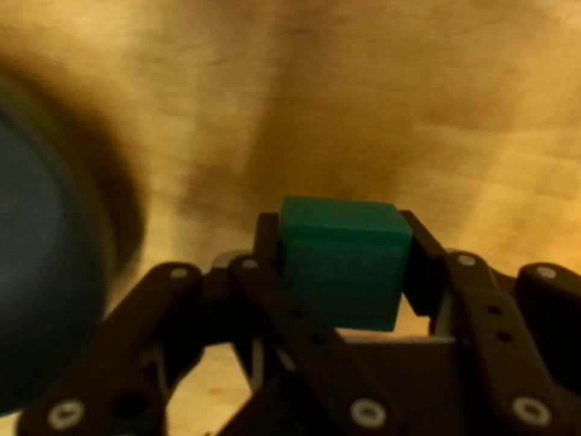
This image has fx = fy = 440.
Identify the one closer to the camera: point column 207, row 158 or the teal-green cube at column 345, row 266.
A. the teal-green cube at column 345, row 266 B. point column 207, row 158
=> A. the teal-green cube at column 345, row 266
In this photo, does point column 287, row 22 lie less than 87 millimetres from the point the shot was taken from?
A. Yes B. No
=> B. No
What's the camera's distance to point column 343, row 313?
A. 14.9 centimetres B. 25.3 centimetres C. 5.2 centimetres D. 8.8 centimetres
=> A. 14.9 centimetres
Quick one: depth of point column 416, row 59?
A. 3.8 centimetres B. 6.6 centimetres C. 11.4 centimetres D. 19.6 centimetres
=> D. 19.6 centimetres
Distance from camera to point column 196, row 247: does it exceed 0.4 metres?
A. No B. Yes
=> A. No
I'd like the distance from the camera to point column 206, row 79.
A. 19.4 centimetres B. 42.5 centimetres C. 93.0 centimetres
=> A. 19.4 centimetres
